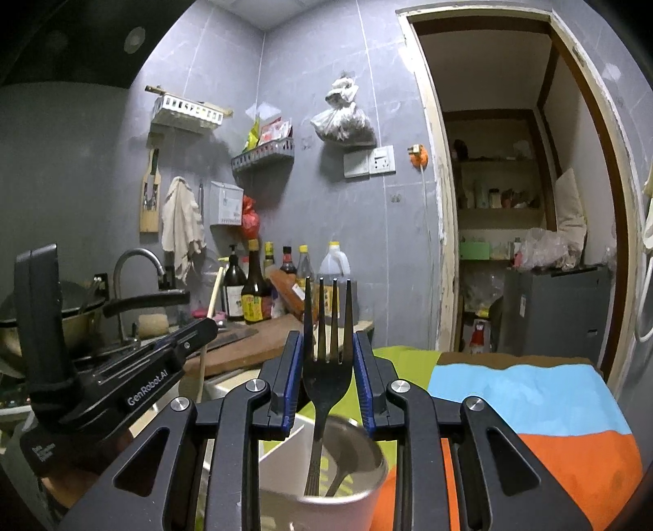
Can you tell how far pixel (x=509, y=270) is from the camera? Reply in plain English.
110.6 centimetres or so.
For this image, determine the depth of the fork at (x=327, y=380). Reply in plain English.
The fork at (x=327, y=380) sits about 10.7 centimetres away.
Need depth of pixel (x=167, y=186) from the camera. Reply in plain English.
The camera is 68.7 centimetres from pixel (x=167, y=186).
